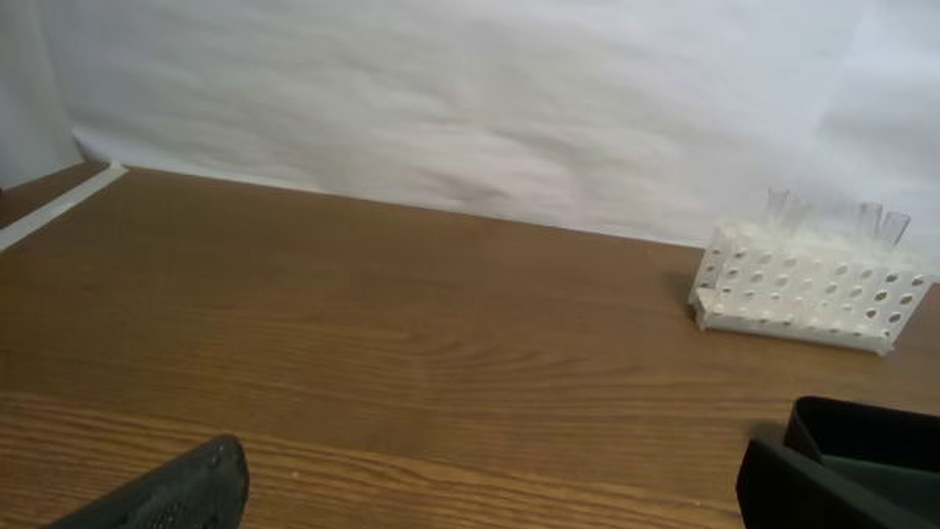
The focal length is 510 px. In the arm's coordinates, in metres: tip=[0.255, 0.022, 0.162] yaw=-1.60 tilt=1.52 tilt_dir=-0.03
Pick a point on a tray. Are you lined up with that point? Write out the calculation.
Tray: pixel (922, 450)
Spot straight below the gripper: below the image
Gap right in the image ≈ 0.302 m
Gap up in the image ≈ 0.179 m
Image right, in the arm's axes = (cos(yaw), sin(yaw)) = (cos(-1.60), sin(-1.60)) = (-0.029, -1.000)
Image up, in the arm's axes = (-sin(yaw), cos(yaw)) = (1.000, -0.029)
Move = gap right × image right + gap up × image up = 0.302 × (-0.029, -1.000) + 0.179 × (1.000, -0.029) = (0.170, -0.307) m
Goal = tip + move = (0.255, 0.022) + (0.170, -0.307) = (0.425, -0.285) m
Distance to move = √(0.170² + (-0.307)²) = 0.351 m
Lined up (within 0.02 m)? 0.351 ≥ 0.02, so no
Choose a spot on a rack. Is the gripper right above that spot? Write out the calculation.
Rack: pixel (806, 287)
Spot straight below the gripper: below the image
Gap right in the image ≈ 0.282 m
Gap up in the image ≈ 0.323 m
Image right, in the arm's axes = (cos(yaw), sin(yaw)) = (cos(-1.60), sin(-1.60)) = (-0.029, -1.000)
Image up, in the arm's axes = (-sin(yaw), cos(yaw)) = (1.000, -0.029)
Move = gap right × image right + gap up × image up = 0.282 × (-0.029, -1.000) + 0.323 × (1.000, -0.029) = (0.315, -0.291) m
Goal = tip + move = (0.255, 0.022) + (0.315, -0.291) = (0.570, -0.269) m
Distance to move = √(0.315² + (-0.291)²) = 0.429 m
Lined up (within 0.02 m)? 0.429 ≥ 0.02, so no
